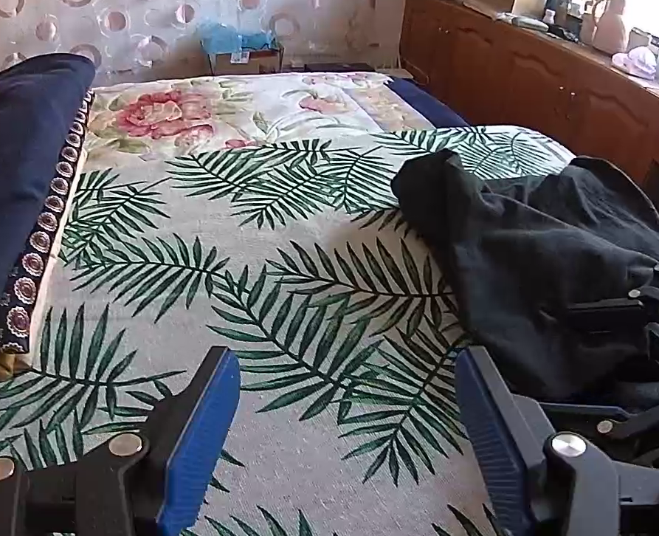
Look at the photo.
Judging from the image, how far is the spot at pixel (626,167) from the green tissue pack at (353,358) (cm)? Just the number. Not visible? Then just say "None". None
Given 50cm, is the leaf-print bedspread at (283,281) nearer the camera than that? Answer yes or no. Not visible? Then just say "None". Yes
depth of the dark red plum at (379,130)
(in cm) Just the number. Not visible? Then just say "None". None
